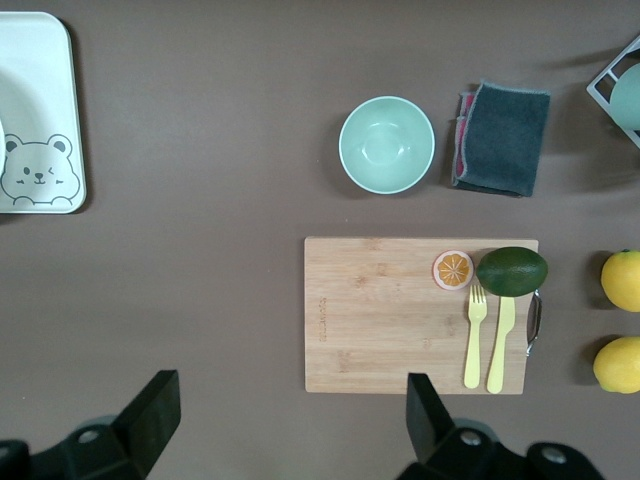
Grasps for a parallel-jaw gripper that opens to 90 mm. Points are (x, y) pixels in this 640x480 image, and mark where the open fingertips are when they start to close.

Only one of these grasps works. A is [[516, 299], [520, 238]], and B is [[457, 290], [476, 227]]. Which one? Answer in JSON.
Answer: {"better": "A", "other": "misses"}

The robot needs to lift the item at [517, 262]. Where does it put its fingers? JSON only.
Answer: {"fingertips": [[507, 238], [509, 299]]}

